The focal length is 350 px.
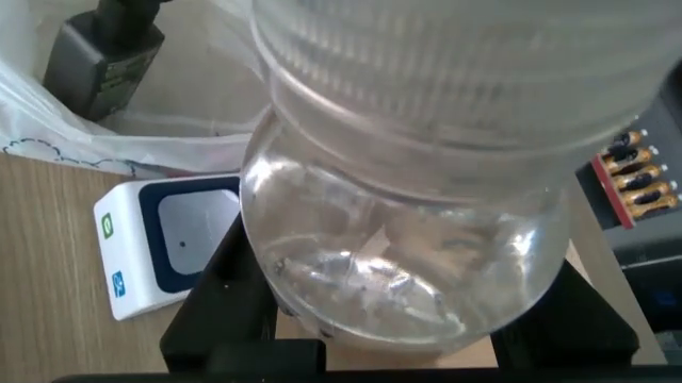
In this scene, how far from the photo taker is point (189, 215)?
26.7cm

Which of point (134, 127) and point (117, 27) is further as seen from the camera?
point (134, 127)

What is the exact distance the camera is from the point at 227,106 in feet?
1.341

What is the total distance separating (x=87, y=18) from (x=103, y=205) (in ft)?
0.424

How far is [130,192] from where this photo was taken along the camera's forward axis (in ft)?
0.811

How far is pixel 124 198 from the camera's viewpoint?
245 mm

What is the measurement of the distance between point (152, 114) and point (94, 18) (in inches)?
4.75

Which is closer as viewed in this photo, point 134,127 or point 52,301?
point 52,301

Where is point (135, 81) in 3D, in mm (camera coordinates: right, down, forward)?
(-172, -92, 293)

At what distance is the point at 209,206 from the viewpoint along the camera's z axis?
28.0cm

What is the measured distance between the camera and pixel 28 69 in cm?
23.1

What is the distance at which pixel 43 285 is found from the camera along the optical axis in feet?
0.781

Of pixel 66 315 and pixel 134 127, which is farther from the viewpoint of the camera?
pixel 134 127

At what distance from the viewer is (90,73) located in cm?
23.4

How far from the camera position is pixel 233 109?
0.413m

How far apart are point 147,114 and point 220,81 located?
103 mm

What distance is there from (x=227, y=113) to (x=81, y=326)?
25.2 centimetres

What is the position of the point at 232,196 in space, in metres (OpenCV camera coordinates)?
(-0.090, 0.005, 0.296)

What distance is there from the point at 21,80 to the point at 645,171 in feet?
6.558

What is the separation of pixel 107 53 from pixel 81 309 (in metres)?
0.180

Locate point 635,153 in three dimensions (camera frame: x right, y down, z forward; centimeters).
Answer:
(128.9, -15.7, 149.9)
